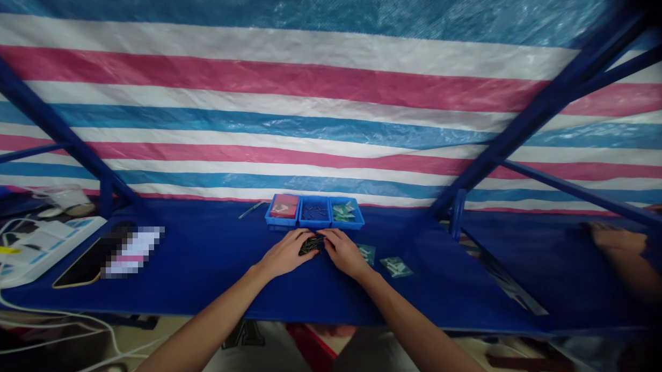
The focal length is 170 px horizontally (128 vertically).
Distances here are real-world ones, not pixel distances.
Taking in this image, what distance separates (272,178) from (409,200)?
1.631 ft

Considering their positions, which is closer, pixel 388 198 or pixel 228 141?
pixel 228 141

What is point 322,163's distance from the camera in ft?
1.84

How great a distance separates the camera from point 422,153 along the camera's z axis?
1.742ft

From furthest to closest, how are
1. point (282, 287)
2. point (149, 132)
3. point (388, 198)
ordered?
point (388, 198)
point (149, 132)
point (282, 287)

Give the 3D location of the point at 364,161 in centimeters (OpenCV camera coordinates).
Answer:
(10.5, -10.7, 56.7)

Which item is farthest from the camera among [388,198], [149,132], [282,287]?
[388,198]

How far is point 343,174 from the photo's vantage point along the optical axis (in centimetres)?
59.3

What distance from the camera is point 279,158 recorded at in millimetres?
534

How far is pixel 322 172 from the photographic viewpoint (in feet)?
1.90

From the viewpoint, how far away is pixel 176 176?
1.619 feet

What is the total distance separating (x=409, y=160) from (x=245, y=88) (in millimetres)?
515

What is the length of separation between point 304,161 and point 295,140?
0.325 ft

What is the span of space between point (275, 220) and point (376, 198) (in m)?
0.37

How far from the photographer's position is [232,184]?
1.828 ft

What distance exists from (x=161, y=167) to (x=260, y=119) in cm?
40.5

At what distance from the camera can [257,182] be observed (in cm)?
57.6

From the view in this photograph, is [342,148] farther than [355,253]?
Yes

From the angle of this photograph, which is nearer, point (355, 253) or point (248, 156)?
point (355, 253)

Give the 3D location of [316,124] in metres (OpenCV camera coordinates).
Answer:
(-0.041, -0.218, 0.443)

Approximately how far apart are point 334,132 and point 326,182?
9.04 inches

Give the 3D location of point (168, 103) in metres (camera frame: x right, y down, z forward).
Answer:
(-0.416, -0.283, 0.360)

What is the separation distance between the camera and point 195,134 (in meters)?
0.43
